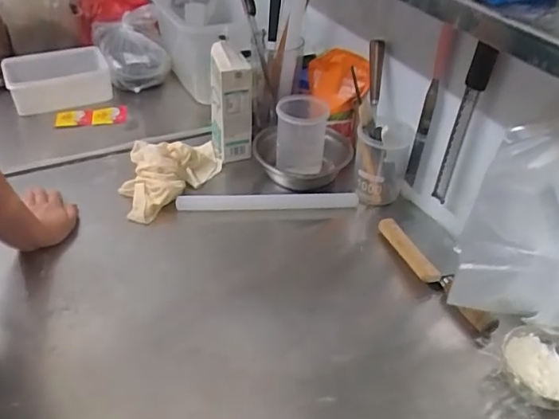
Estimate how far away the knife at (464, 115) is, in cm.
79.9
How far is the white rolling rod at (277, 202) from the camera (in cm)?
96.2
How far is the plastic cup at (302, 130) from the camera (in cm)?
102.7
